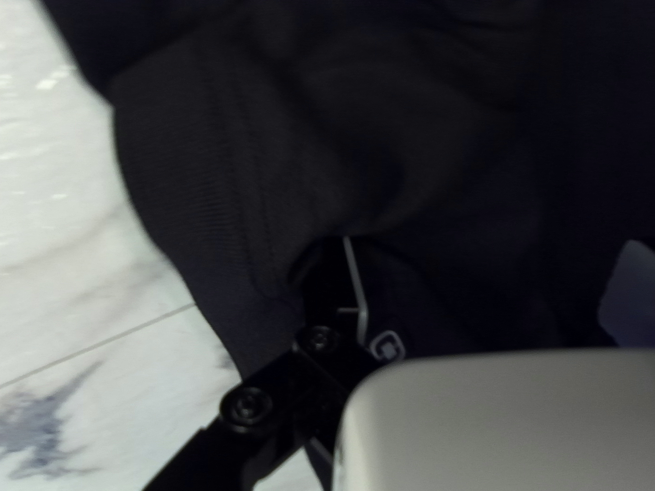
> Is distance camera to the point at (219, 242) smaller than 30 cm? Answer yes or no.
Yes
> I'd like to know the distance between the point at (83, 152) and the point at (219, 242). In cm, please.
5.2 cm
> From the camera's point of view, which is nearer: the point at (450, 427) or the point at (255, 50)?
The point at (450, 427)
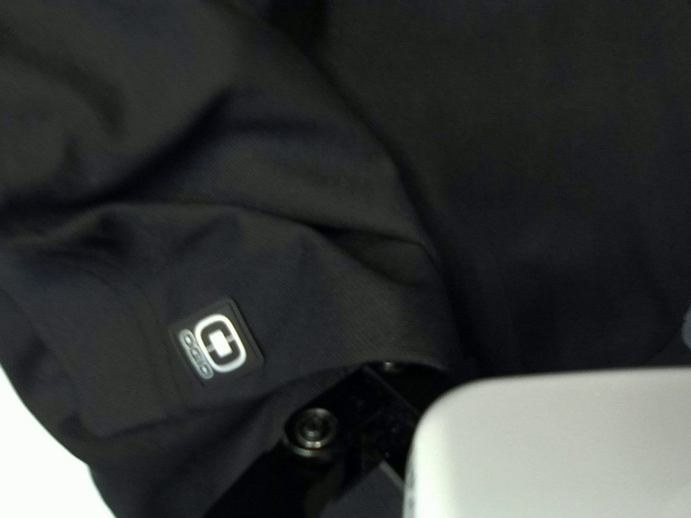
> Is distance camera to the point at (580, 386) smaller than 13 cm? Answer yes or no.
Yes
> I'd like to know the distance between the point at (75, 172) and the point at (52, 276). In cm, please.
3.2 cm
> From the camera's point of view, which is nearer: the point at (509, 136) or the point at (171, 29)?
The point at (171, 29)
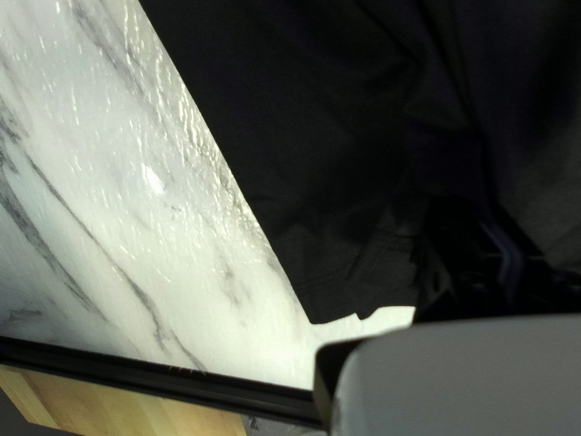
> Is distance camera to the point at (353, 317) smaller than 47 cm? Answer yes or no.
Yes
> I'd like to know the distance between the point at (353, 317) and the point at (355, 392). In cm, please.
17.2 cm
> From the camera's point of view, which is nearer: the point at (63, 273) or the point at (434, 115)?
The point at (434, 115)
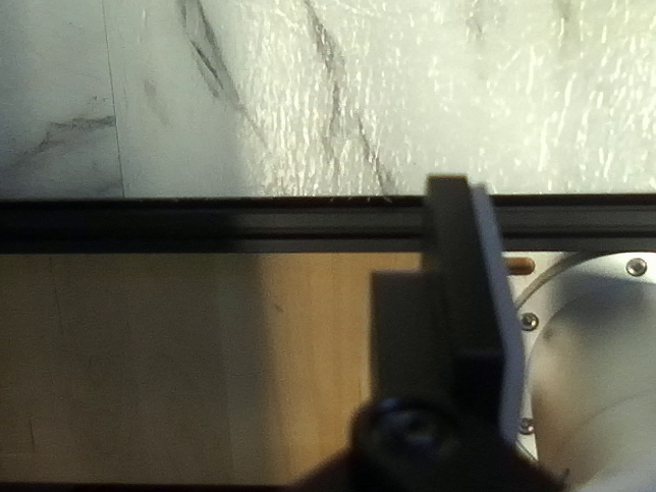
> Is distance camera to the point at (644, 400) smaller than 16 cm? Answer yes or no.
No
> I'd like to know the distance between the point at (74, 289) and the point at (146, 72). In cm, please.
12.2 cm
